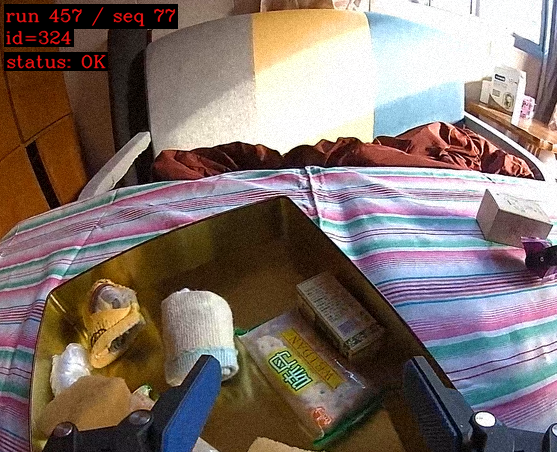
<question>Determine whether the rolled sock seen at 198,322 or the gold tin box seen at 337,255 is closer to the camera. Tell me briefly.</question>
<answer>Pretty sure it's the rolled sock.</answer>
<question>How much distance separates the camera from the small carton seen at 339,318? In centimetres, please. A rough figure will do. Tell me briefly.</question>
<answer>Approximately 19 cm.</answer>
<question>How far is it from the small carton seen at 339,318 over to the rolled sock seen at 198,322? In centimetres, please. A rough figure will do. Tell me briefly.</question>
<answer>approx 10 cm</answer>
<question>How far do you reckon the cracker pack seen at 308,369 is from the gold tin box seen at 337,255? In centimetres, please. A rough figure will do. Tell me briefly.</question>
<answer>It's about 9 cm.</answer>
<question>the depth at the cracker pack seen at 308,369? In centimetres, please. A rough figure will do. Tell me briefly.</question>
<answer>17 cm or so.</answer>
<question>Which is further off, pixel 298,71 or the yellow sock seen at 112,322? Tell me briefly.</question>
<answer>Pixel 298,71 sits farther back.</answer>
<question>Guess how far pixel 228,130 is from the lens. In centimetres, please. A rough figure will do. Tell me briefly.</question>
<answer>Estimated at 92 cm.</answer>
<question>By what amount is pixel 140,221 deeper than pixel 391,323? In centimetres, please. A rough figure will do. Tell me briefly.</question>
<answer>About 22 cm further away.</answer>
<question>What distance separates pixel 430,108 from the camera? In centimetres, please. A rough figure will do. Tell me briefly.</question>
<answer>Close to 87 cm.</answer>
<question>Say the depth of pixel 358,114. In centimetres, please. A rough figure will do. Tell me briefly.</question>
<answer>Pixel 358,114 sits about 89 cm away.</answer>
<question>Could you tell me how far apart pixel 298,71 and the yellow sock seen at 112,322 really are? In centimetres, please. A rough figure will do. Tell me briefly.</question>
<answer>roughly 88 cm</answer>
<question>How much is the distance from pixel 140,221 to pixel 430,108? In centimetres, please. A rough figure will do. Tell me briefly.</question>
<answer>approx 96 cm</answer>
